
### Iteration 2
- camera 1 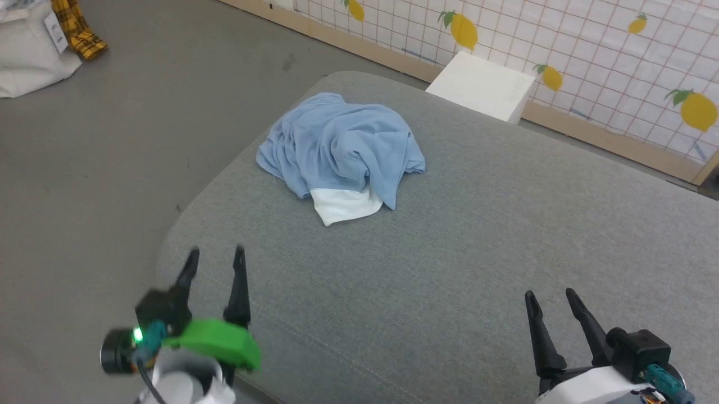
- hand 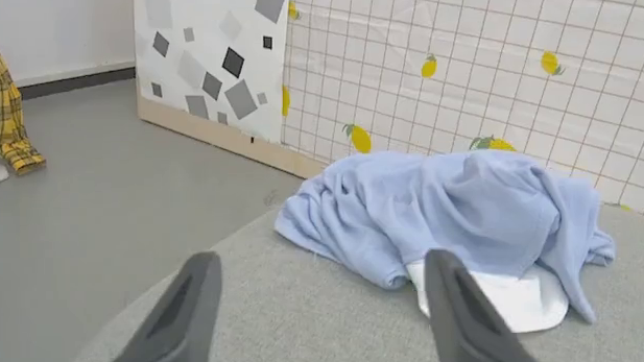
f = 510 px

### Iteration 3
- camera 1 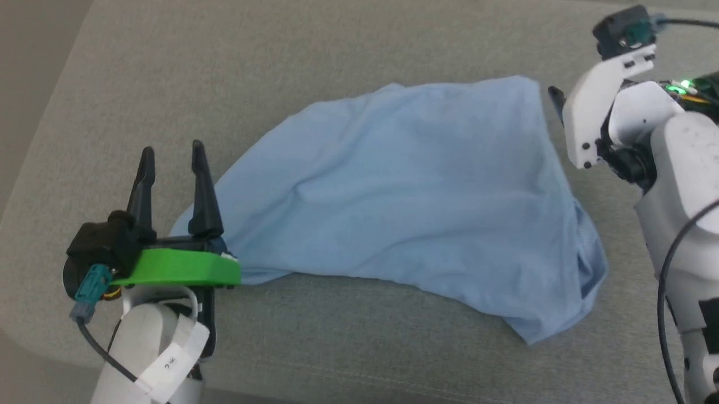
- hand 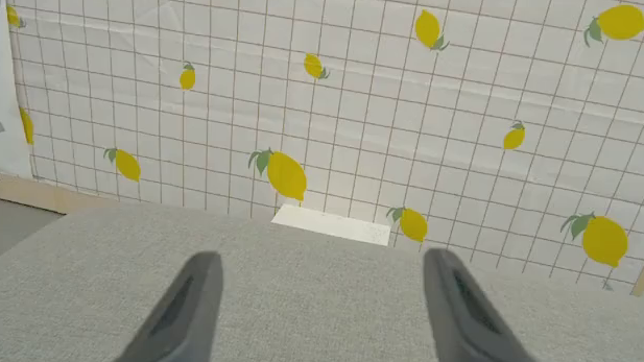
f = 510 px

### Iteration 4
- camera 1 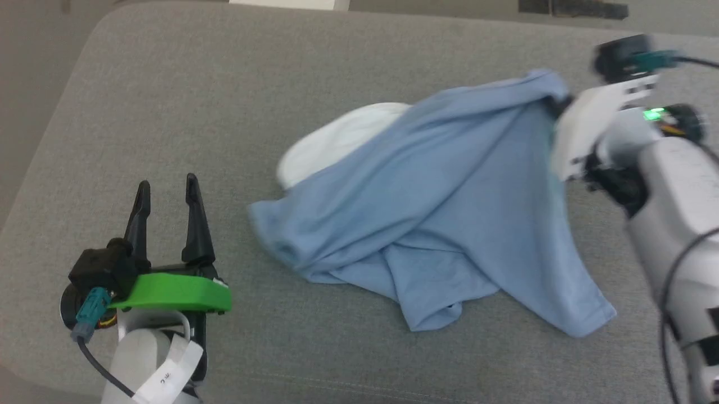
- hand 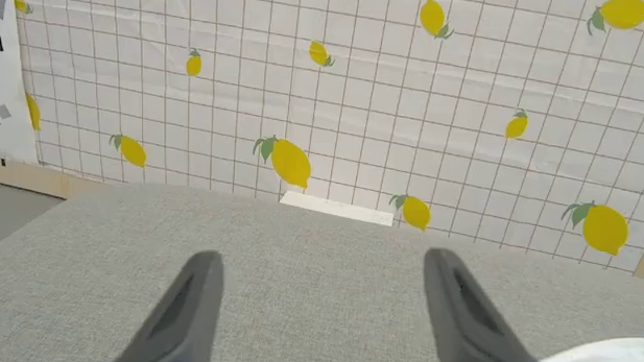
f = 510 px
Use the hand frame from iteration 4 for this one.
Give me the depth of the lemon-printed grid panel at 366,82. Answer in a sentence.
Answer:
Seen from the camera, the lemon-printed grid panel at 366,82 lies at a depth of 0.921 metres.
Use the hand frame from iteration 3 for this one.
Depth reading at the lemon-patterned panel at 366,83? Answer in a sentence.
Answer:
Along the camera's viewing axis, the lemon-patterned panel at 366,83 is 0.900 metres out.
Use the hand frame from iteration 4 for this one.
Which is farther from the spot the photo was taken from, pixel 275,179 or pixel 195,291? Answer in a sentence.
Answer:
Looking at pixel 275,179 and pixel 195,291, the one further back is pixel 275,179.
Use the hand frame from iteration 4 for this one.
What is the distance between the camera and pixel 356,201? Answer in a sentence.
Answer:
From the lens, pixel 356,201 is about 1.008 metres away.
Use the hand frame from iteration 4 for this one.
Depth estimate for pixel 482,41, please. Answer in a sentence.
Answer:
The image puts pixel 482,41 at a depth of 0.862 metres.
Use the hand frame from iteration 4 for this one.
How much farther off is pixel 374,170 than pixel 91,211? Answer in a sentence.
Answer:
The front-to-back separation from pixel 91,211 back to pixel 374,170 is 0.531 metres.
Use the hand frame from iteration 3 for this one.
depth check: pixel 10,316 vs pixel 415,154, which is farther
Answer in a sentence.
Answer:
Between pixel 10,316 and pixel 415,154, the one lying at greater depth is pixel 415,154.
